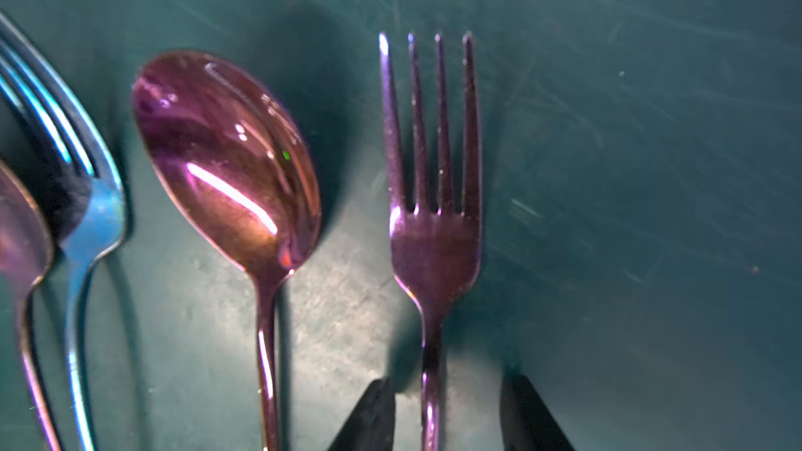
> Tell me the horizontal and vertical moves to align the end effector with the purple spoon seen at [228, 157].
47 mm left, 67 mm up
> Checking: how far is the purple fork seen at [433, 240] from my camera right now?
85 mm
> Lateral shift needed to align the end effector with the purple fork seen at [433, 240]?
2 mm left
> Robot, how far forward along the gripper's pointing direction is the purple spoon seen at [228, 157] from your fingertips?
8 mm
